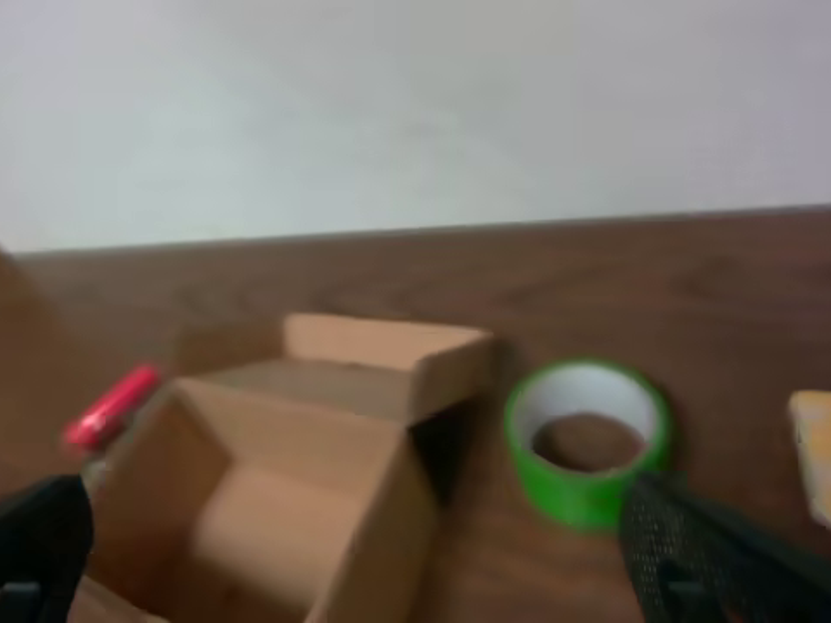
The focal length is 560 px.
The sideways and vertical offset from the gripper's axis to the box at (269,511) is 2.4 inches to the left and 9.5 inches down.
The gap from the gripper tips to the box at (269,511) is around 13.8 inches.
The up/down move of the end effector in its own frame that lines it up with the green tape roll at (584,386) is 5.0 inches down.
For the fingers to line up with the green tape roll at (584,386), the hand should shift 5.9 inches to the right.
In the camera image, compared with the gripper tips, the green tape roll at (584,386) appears higher.
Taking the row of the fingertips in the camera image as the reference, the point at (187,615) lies below it.
